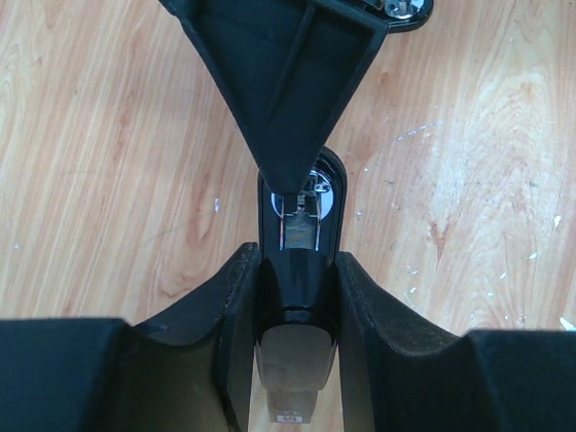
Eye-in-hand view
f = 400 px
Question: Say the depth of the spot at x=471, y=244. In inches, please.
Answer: Roughly 9.7in.

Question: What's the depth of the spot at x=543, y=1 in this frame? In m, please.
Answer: Roughly 0.251m.

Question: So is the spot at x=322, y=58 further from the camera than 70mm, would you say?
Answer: Yes

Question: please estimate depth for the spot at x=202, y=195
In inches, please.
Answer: Its depth is about 11.3in.

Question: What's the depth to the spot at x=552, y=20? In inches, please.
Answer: Approximately 9.8in.

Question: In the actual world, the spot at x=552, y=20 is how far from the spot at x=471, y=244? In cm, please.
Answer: About 15.5cm apart.

